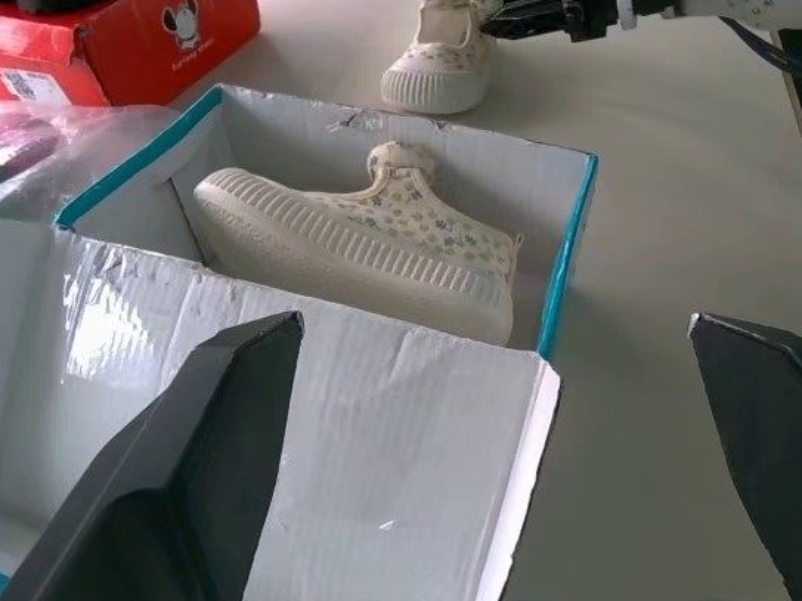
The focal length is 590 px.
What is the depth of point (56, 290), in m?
0.225
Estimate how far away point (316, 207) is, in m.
0.270
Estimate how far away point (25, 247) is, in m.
0.228
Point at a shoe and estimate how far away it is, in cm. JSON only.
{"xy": [386, 250], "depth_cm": 26.3}
